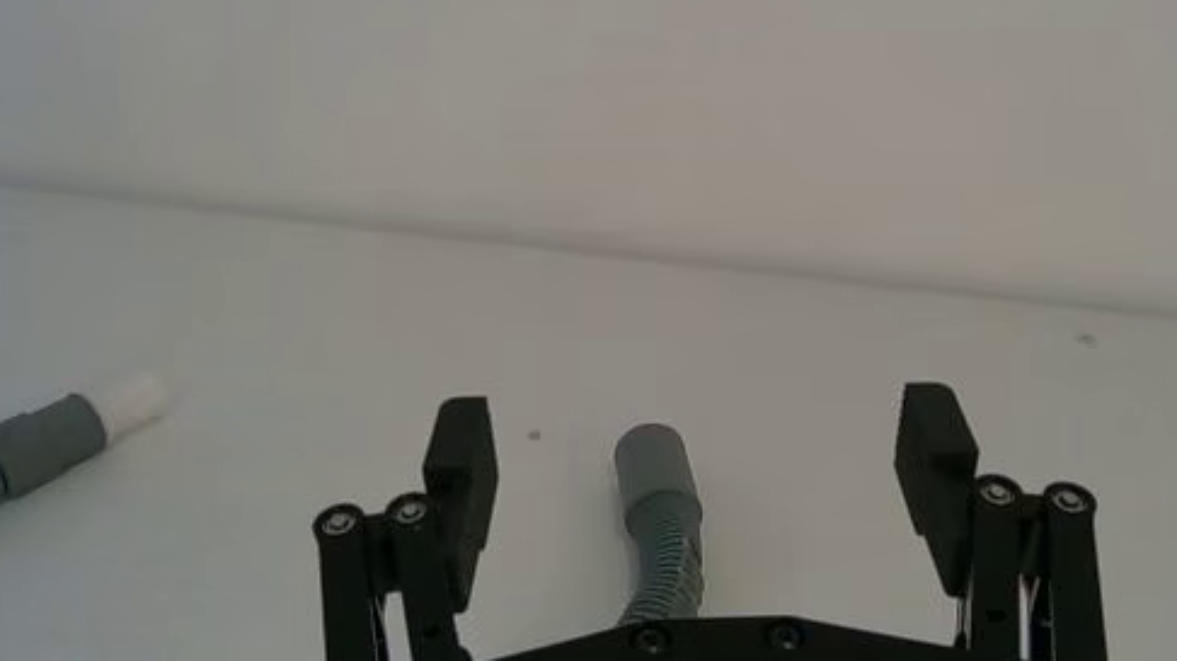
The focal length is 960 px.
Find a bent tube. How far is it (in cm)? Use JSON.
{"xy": [662, 504], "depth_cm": 31.8}
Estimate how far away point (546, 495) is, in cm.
35.8
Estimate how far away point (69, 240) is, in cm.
49.2
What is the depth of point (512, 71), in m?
0.468
